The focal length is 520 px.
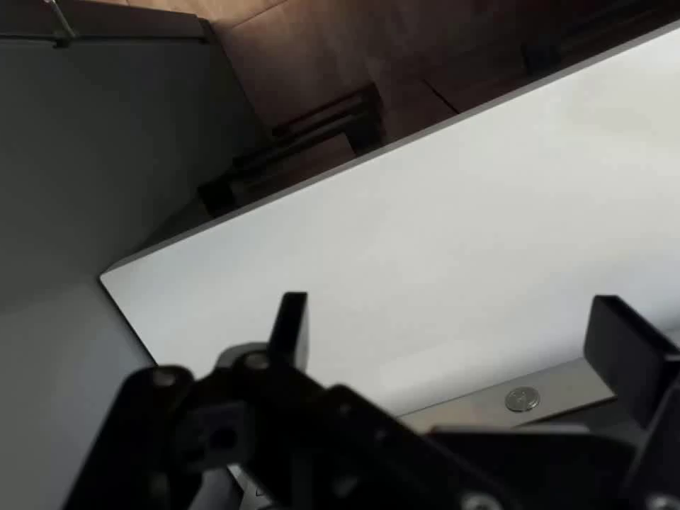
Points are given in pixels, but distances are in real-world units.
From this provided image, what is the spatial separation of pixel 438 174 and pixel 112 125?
1.563 ft

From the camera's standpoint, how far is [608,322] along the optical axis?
0.146 metres

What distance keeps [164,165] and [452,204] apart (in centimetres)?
50.3

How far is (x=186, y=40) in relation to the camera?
1.136 meters

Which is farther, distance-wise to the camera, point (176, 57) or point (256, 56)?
point (256, 56)

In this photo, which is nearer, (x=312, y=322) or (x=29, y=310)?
(x=29, y=310)

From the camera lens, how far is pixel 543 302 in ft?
1.665

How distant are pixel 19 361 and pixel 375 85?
1.186m

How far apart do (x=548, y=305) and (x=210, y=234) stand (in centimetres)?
34.2

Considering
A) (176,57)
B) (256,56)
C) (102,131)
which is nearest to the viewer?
(102,131)

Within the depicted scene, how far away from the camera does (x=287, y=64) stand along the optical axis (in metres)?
1.420

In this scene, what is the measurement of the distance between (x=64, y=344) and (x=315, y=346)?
0.782ft

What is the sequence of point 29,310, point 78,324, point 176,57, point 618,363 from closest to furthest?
point 618,363, point 29,310, point 78,324, point 176,57

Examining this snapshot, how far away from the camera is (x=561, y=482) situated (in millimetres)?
83

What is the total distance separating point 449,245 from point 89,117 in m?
0.489

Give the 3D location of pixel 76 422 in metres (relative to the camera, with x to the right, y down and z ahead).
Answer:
(-0.234, 0.149, 0.466)

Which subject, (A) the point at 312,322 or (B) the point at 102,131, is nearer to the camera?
(A) the point at 312,322

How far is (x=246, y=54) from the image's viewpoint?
1417 mm

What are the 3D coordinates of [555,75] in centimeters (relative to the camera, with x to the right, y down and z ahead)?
(18.8, -15.7, 45.0)

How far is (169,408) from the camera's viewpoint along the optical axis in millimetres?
99

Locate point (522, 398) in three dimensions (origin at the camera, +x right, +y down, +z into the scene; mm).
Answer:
(181, 143, 513)

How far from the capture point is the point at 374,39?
138.7 centimetres

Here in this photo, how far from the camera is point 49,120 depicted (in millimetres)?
595
